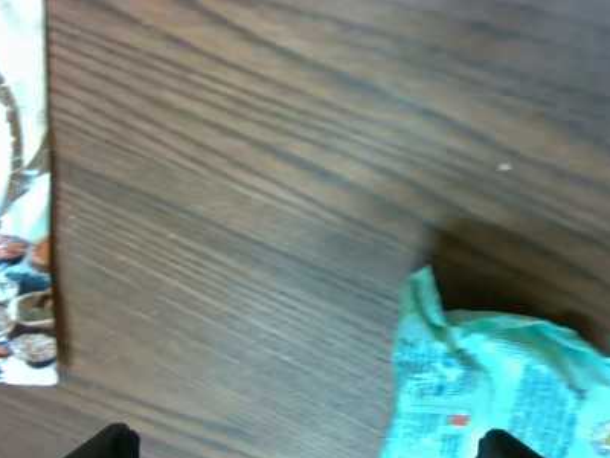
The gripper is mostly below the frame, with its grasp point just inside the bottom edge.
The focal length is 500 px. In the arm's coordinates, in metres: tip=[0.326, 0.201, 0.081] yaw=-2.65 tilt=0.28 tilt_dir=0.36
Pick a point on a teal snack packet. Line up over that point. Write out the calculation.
Teal snack packet: pixel (496, 370)
Spot straight below the gripper: (390, 279)
Offset right in the picture ≈ 0.035 m
Offset up in the picture ≈ -0.011 m
Picture right, in the arm's axes = (cos(yaw), sin(yaw)) = (cos(-2.65), sin(-2.65)) = (-0.882, -0.472)
Picture up, in the arm's axes = (-sin(yaw), cos(yaw)) = (0.472, -0.882)
Move = offset right × picture right + offset up × picture up = 0.035 × (-0.882, -0.472) + (-0.011) × (0.472, -0.882) = (-0.036, -0.007) m
Target = tip + move = (0.326, 0.201) + (-0.036, -0.007) = (0.290, 0.194) m
Length of the move = √((-0.036)² + (-0.007)²) = 0.037 m
Lined up already (within 0.02 m)? 0.037 ≥ 0.02, so no
